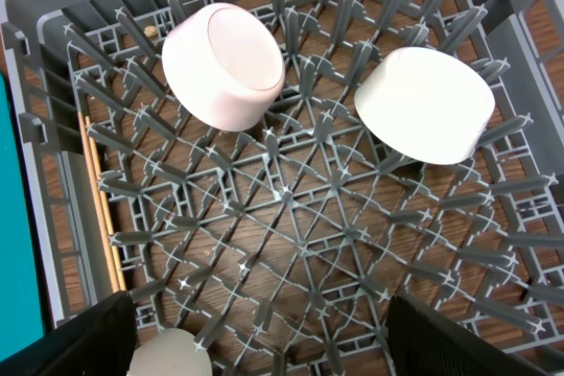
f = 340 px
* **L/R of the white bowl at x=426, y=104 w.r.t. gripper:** right
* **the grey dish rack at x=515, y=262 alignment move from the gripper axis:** 0.20 m right, 0.09 m down
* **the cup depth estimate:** 0.29 m
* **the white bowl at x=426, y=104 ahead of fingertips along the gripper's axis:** 0.20 m
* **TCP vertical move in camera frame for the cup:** down
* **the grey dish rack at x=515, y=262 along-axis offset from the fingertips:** 0.15 m
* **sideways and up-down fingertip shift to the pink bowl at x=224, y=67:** 0.03 m left, 0.04 m up
